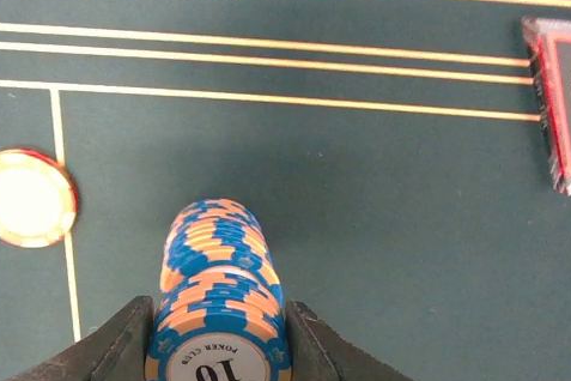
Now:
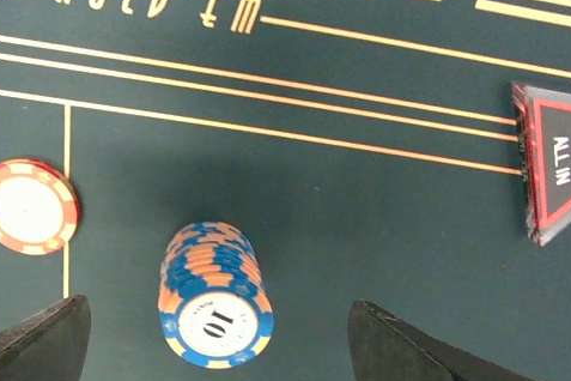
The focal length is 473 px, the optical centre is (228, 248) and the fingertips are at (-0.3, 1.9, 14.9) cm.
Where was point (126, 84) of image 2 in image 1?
[111, 62]
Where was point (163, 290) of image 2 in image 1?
[164, 269]
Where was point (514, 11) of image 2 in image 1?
out of view
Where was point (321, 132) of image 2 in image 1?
[321, 94]
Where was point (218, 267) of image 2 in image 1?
[219, 241]
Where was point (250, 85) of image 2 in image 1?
[240, 50]
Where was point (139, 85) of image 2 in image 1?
[124, 61]
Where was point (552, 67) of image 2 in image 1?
out of view
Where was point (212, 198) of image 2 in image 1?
[212, 175]
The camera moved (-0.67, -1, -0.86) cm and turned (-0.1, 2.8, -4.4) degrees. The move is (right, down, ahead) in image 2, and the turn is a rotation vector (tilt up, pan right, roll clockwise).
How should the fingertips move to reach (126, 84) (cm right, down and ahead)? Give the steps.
Match in image 1: (111, 62)
Lens distortion: small
With the camera's turn undone = (111, 62) rotated by (0.1, -2.8, 4.4) degrees = (101, 49)
Shift in y = 49 − 84 = -35 px
Pixels from centre = 49 − 248 = -199 px
Depth = (focal length × move down − pixels from centre × move ahead) ÷ shift = (473 × (-1) − (-199) × (-0.86)) ÷ (-35) = (-473 − 171.14) ÷ (-35) = -644.14 ÷ (-35) = 18.4 cm
Right of the camera = (x − centre x) × depth ÷ focal length = (126 − 228) × 18.4 ÷ 473 = -4.0 cm
Down from the camera = (y − centre y) × depth ÷ focal length = (84 − 248) × 18.4 ÷ 473 = -6.4 cm
From the fingertips = (right, down, depth) − fingertips = (-4.0, -6.4, 18.4) − (-0.3, 1.9, 14.9) = (-3.7, -8.3, 3.5) cm
Between the fingers? no
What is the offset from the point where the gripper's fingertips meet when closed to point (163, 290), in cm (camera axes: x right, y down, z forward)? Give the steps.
Match in image 1: (164, 269)
Lens distortion: small
With the camera's turn undone = (164, 269) rotated by (0.1, -2.8, 4.4) degrees = (139, 262)
Shift in y = 262 − 290 = -28 px
Pixels from centre = 262 − 248 = 14 px
Depth = (focal length × move down − pixels from centre × move ahead) ÷ shift = (473 × (-1) − 14 × (-0.86)) ÷ (-28) = (-473 − (-12.04)) ÷ (-28) = -460.96 ÷ (-28) = 16.5 cm
Right of the camera = (x − centre x) × depth ÷ focal length = (163 − 228) × 16.5 ÷ 473 = -2.3 cm
Down from the camera = (y − centre y) × depth ÷ focal length = (290 − 248) × 16.5 ÷ 473 = 1.5 cm
From the fingertips = (right, down, depth) − fingertips = (-2.3, 1.5, 16.5) − (-0.3, 1.9, 14.9) = (-2.0, -0.4, 1.6) cm
Between the fingers? maybe
